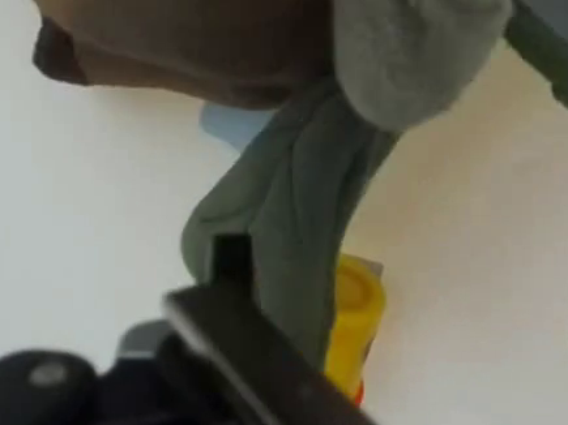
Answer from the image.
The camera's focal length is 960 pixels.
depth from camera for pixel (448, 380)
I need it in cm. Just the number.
42.7

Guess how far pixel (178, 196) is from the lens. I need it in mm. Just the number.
360

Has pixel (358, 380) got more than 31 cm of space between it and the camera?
yes

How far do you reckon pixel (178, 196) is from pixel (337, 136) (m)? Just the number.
0.178

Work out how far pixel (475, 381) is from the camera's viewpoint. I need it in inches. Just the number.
16.8

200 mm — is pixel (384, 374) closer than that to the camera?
no

